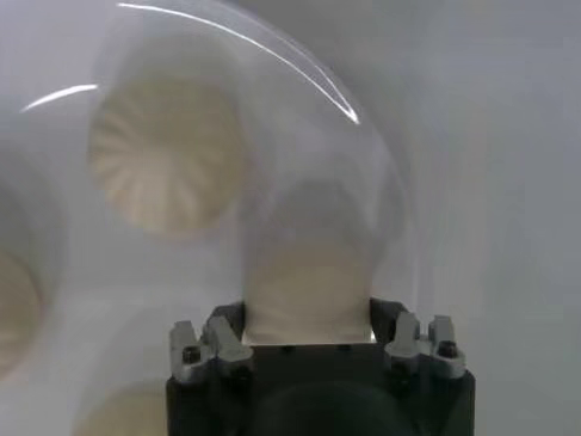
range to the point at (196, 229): 22.6 centimetres
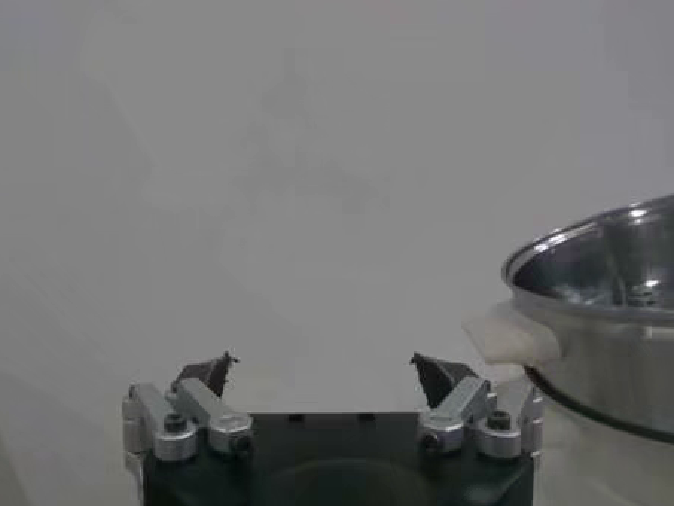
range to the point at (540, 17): 60.4 centimetres
